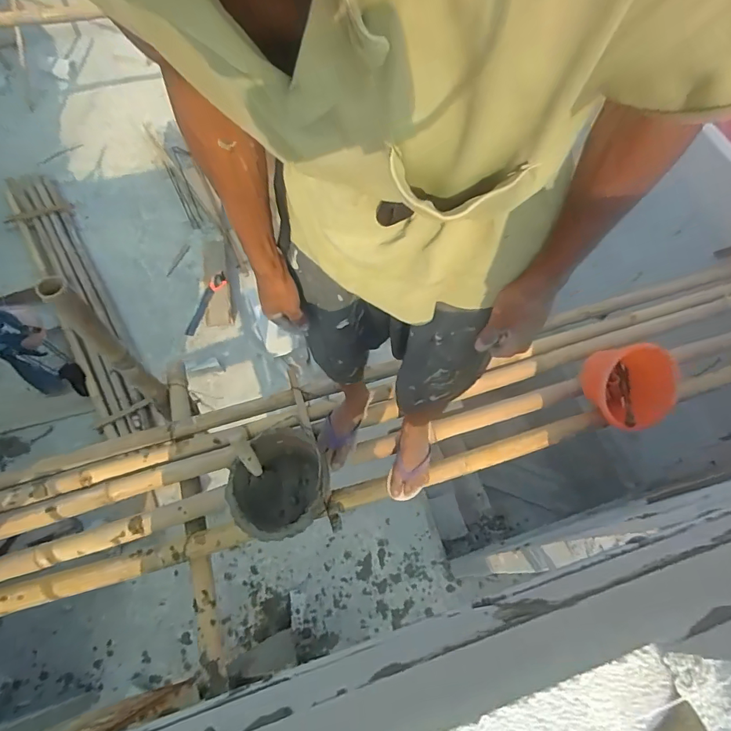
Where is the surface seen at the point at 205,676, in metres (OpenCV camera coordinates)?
(-0.397, 0.769, 1.129)

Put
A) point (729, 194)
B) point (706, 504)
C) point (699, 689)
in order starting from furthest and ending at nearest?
1. point (729, 194)
2. point (706, 504)
3. point (699, 689)

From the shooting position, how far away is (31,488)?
1.275 meters

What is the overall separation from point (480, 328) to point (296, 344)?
222.1cm

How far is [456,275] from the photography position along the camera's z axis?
1.875 feet

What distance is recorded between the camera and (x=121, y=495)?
1283 mm

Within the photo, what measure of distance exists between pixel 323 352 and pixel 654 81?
71.8cm

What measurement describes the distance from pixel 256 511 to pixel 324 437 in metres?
0.269

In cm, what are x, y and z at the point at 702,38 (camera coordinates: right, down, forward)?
(12.1, -11.8, 16.5)

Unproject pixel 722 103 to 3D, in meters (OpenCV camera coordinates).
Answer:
(0.140, -0.103, 0.179)

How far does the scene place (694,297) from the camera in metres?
1.704

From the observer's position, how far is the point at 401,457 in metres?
1.262

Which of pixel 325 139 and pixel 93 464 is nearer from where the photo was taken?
pixel 325 139

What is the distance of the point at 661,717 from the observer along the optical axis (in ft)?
0.729

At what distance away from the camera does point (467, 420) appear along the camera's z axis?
1.415m

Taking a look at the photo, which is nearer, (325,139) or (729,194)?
(325,139)

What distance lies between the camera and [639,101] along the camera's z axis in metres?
0.213

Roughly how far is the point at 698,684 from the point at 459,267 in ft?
1.447

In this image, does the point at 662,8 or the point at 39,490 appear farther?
the point at 39,490

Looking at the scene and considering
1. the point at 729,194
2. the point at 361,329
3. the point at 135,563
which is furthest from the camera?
the point at 729,194

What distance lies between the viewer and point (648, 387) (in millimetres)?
1311

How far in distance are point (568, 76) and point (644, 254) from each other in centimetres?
273.6

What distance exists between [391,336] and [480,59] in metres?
0.627
